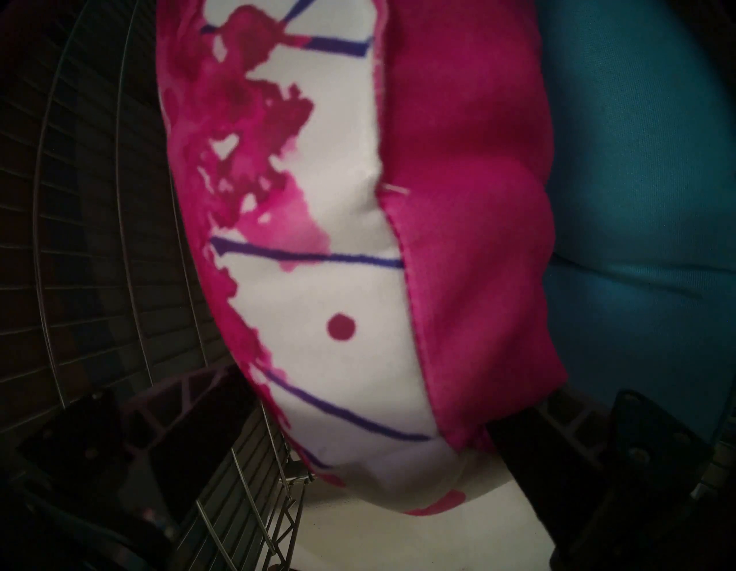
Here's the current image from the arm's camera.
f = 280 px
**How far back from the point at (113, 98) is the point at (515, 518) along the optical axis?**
30.5 cm

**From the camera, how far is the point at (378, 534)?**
46.3 cm

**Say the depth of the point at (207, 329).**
27.1 cm

